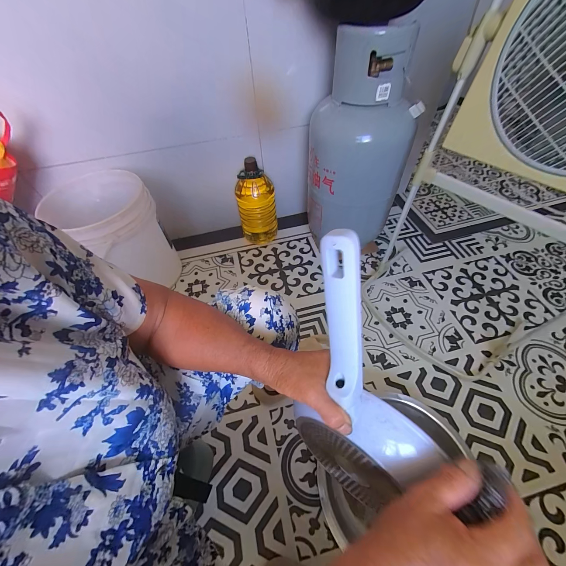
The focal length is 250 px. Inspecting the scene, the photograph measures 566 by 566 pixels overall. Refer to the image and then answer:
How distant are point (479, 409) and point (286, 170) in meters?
1.035

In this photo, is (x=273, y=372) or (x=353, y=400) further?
(x=273, y=372)

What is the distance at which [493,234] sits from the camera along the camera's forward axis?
3.421 feet

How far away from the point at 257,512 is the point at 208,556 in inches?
12.87

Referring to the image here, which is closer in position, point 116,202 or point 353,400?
point 353,400

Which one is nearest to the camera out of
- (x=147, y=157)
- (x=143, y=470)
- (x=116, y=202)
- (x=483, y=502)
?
(x=483, y=502)

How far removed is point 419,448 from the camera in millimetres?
247

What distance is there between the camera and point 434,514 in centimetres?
20.0

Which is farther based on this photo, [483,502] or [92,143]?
[92,143]

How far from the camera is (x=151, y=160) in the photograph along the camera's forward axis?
1.028 meters

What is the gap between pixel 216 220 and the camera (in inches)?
50.98

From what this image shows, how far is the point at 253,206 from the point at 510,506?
39.77 inches

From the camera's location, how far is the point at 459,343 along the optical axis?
0.806m

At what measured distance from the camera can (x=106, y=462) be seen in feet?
0.747

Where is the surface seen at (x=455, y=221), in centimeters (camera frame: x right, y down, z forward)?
(76.9, -27.6, 111.5)

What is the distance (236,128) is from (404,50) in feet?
1.729

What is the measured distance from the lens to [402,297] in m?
0.916

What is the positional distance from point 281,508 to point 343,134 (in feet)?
3.133

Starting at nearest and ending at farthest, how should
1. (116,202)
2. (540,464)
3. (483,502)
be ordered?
(483,502) → (540,464) → (116,202)

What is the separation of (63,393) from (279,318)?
249 mm

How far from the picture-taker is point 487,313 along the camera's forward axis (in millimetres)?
854

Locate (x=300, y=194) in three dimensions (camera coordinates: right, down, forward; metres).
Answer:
(0.081, -0.401, 1.138)

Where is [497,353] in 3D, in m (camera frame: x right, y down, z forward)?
(0.645, 0.212, 0.752)
